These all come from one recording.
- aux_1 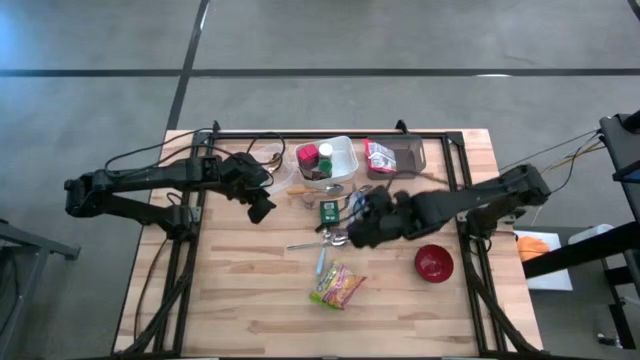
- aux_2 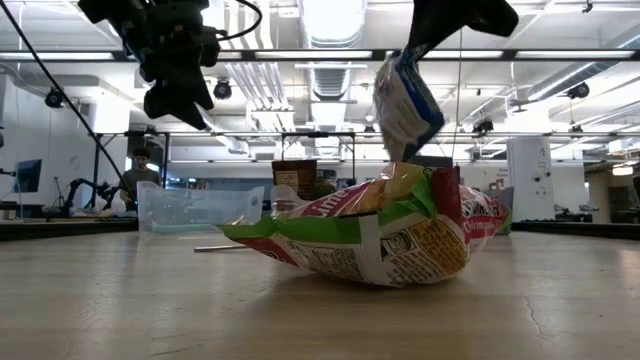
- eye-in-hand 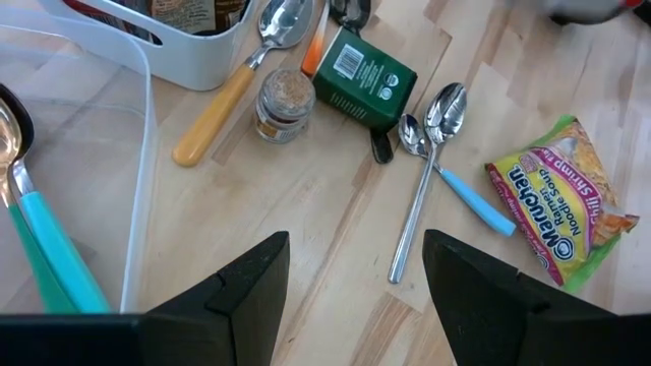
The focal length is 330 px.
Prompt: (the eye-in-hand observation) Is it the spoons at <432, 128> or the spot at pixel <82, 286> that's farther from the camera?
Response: The spoons at <432, 128>

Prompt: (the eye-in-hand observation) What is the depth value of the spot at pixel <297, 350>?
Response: 24.5 centimeters

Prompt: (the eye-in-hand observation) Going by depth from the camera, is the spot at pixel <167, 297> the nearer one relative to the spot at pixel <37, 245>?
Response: No

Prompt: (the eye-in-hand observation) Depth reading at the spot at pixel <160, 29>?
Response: 19.3 centimeters

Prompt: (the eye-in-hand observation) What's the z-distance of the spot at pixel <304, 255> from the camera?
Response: 26.2 centimeters

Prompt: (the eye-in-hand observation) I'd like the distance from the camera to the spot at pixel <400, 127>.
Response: 30.6 centimeters

